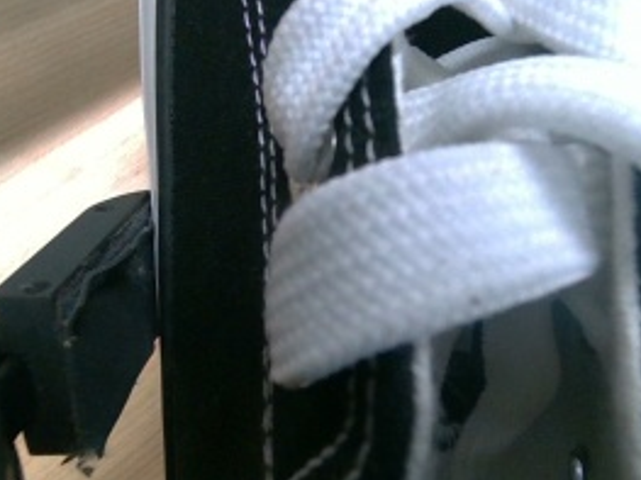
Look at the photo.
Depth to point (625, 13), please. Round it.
About 6cm.
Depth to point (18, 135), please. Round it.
About 17cm.
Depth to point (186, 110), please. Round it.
About 8cm.
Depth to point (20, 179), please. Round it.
About 17cm.
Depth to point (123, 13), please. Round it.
About 19cm.
